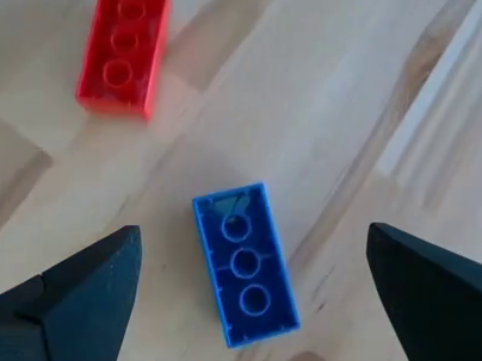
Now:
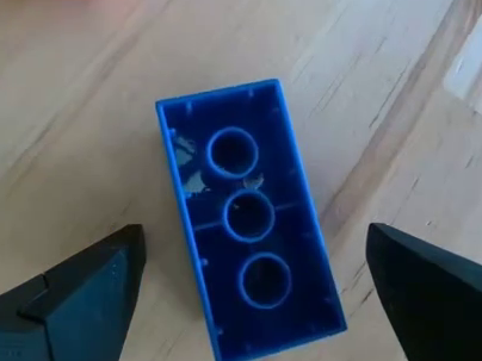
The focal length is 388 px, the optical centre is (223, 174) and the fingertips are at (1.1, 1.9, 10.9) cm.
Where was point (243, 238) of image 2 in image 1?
[242, 276]
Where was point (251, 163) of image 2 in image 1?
[246, 233]
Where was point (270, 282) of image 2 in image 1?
[257, 301]
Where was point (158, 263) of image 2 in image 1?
[192, 290]
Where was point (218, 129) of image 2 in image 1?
[228, 213]
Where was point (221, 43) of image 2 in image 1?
[227, 152]
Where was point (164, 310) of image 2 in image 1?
[196, 316]
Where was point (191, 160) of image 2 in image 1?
[212, 231]
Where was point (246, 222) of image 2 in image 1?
[244, 266]
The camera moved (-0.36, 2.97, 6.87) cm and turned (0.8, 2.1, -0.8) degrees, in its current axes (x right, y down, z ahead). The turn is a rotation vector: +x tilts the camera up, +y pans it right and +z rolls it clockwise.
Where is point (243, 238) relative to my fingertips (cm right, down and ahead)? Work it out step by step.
Same point in image 1: (242, 276)
Lens distortion: small
With the camera's turn undone = (242, 276) rotated by (-0.8, -2.1, 0.8) degrees = (226, 282)
Shift in y = 282 - 238 = 44 px
Pixels from centre = 282 - 174 = 108 px
Depth = (focal length * move down - pixels from centre * move ahead) / shift = (388 * 2.97 - 108 * 6.87) / 44 = (1152.36 - 741.96) / 44 = 410.4 / 44 = 9.3 cm
Right of the camera = (x - centre x) * depth / focal length = (243 - 223) * 9.3 / 388 = 0.5 cm
Down from the camera = (y - centre y) * depth / focal length = (238 - 174) * 9.3 / 388 = 1.5 cm
Offset = (right, down, depth) - fingertips = (0.5, 1.5, 9.3) - (1.1, 1.9, 10.9) = (-0.6, -0.4, -1.6) cm
If I closed now, would that point be between the fingertips? yes
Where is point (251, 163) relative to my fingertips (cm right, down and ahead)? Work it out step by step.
Same point in image 1: (246, 233)
Lens distortion: small
With the camera's turn undone = (246, 233) rotated by (-0.8, -2.1, 0.8) degrees = (231, 239)
Shift in y = 239 - 163 = 76 px
Pixels from centre = 239 - 174 = 65 px
Depth = (focal length * move down - pixels from centre * move ahead) / shift = (388 * 2.97 - 65 * 6.87) / 76 = (1152.36 - 446.55) / 76 = 705.81 / 76 = 9.3 cm
Right of the camera = (x - centre x) * depth / focal length = (251 - 223) * 9.3 / 388 = 0.7 cm
Down from the camera = (y - centre y) * depth / focal length = (163 - 174) * 9.3 / 388 = -0.3 cm
Offset = (right, down, depth) - fingertips = (0.7, -0.3, 9.3) - (1.1, 1.9, 10.9) = (-0.4, -2.2, -1.6) cm
If I closed now, would that point be between the fingertips? no
